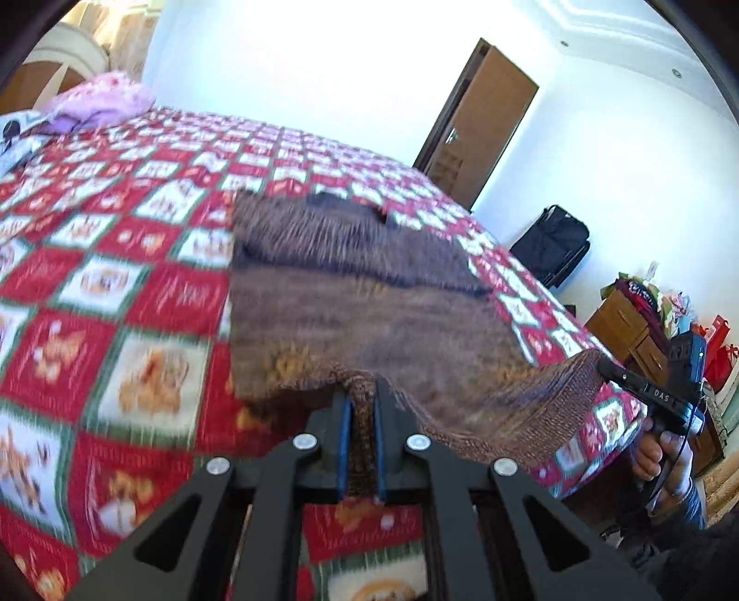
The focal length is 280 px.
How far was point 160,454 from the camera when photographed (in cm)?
13.0

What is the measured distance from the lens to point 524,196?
2222mm

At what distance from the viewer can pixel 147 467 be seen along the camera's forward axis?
0.119m

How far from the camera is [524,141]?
2152mm

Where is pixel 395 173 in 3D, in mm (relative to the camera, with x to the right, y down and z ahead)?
(136, -570, 1027)

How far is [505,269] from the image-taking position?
67.2cm

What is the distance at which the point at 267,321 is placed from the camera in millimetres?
243

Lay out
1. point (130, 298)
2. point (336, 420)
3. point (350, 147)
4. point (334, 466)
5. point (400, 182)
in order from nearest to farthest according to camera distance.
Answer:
point (334, 466)
point (336, 420)
point (130, 298)
point (400, 182)
point (350, 147)

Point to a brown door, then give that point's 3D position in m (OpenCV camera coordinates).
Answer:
[480,125], at (1.122, -1.795, 2.050)

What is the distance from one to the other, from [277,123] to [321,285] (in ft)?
7.447

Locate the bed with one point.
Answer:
(115, 286)

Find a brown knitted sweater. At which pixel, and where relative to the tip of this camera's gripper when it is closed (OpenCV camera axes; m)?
(370, 297), offset (0.010, -0.056, 0.196)

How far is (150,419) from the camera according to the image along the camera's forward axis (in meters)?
0.140

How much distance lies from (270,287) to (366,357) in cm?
12.0

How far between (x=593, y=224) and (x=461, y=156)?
4.471 ft

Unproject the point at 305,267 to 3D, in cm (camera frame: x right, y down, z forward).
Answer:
(-6.4, -5.6, 32.2)

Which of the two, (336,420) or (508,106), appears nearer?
(336,420)

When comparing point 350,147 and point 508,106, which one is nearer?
point 350,147

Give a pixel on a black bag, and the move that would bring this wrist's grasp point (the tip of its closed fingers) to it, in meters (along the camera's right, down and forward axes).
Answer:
(554, 245), offset (1.535, -0.590, 1.677)

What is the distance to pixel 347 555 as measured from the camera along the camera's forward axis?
0.433 feet

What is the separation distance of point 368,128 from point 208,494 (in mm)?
2617
